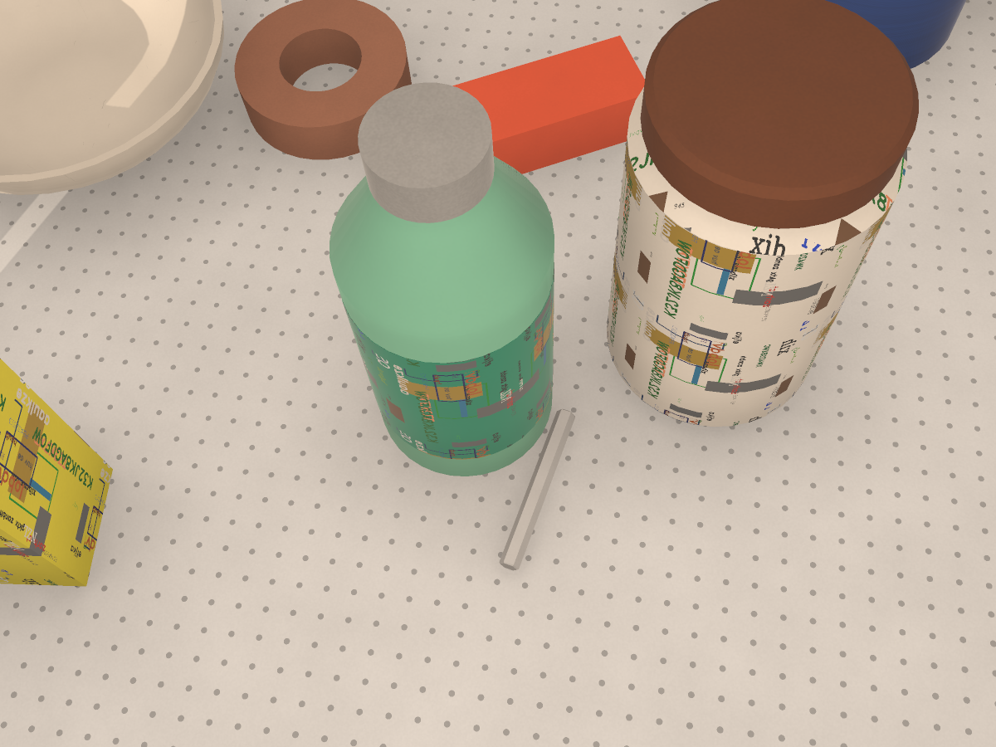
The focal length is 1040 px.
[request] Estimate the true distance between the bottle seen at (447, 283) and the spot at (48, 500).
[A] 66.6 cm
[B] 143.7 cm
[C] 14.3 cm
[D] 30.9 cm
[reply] C
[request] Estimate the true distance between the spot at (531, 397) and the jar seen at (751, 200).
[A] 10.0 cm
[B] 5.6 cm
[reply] A
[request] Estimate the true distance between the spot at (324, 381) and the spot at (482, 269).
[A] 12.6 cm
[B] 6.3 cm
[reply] A
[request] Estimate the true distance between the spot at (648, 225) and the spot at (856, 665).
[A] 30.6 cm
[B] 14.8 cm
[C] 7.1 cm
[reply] B
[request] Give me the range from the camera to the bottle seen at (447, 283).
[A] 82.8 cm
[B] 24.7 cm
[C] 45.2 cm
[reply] B
